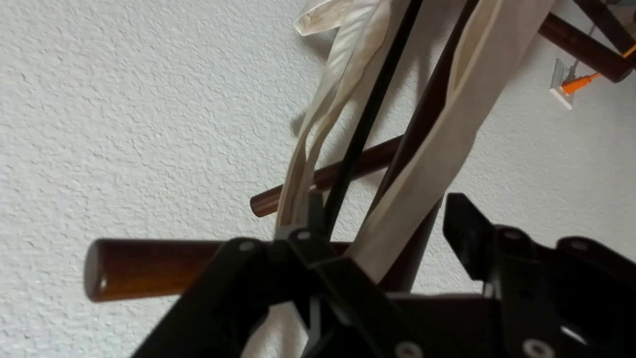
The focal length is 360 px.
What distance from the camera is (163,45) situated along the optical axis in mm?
420

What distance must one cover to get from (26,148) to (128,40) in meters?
0.155

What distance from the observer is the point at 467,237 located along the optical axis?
142mm

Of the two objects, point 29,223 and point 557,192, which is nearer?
point 29,223

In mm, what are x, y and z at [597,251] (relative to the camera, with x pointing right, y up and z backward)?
(86, -22, -113)

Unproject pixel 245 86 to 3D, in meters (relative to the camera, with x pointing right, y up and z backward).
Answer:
(-0.093, 0.116, -0.456)

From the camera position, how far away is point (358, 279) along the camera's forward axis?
0.307 feet

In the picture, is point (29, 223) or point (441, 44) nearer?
point (29, 223)

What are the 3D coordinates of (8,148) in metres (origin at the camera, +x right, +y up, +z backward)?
(-0.277, 0.027, -0.324)

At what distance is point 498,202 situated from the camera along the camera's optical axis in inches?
23.46

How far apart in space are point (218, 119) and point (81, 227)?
0.178 m

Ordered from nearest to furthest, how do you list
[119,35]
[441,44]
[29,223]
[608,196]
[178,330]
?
[178,330] → [29,223] → [119,35] → [441,44] → [608,196]

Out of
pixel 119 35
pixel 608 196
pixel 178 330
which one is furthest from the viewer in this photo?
pixel 608 196

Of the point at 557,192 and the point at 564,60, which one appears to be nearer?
the point at 557,192

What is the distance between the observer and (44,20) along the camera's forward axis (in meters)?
0.368

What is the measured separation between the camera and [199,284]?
0.321 feet

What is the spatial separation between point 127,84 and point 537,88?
0.752 metres

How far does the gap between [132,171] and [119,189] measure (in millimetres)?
21

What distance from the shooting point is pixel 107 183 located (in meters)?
0.354

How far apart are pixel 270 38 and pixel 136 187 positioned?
26.4 cm

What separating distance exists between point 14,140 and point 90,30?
0.140 meters

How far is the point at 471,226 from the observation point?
0.140 meters

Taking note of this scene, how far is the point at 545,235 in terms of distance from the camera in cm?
62.4
